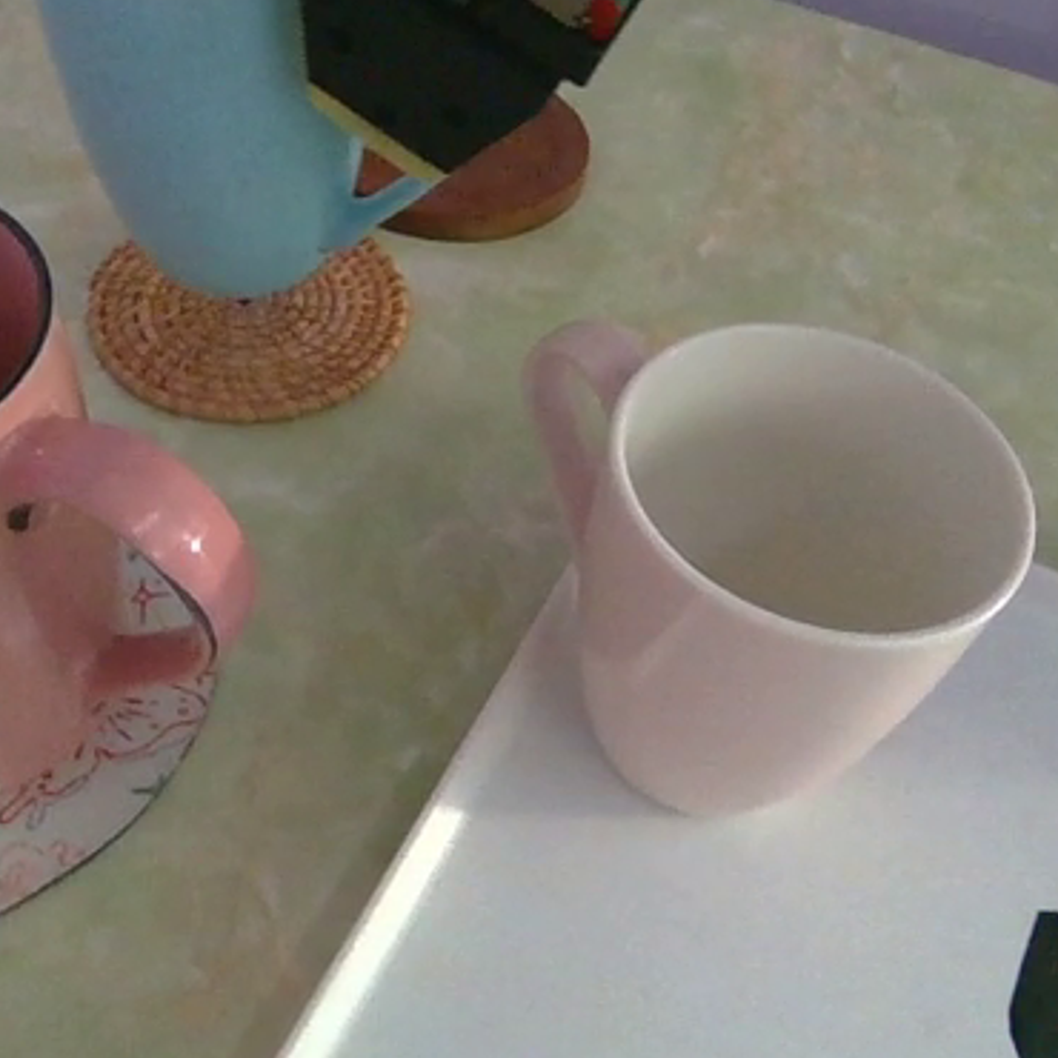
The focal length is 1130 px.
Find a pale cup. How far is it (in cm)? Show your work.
Pixel: (799, 573)
Edges: (759, 325), (838, 772)
Size in pixels = sqrt((838 - 759)**2 + (772 - 325)**2) = 454 px
Actual size ~ 9.6 cm
Depth = focal length * actual size / size in pixels = 1130 * 9.6 / 454 = 23.9 cm
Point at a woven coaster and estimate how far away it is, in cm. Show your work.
Pixel: (258, 338)
Edges: (90, 335), (407, 328)
Size in pixels = sqrt((407 - 90)**2 + (335 - 328)**2) = 317 px
Actual size ~ 10.4 cm
Depth = focal length * actual size / size in pixels = 1130 * 10.4 / 317 = 37.1 cm
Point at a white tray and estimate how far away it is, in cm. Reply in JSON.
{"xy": [824, 1002], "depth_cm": 25.4}
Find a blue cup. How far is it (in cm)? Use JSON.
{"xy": [184, 84], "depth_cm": 24.2}
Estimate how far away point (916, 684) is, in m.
0.207
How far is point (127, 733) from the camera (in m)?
0.282
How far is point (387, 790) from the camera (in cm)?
28.1
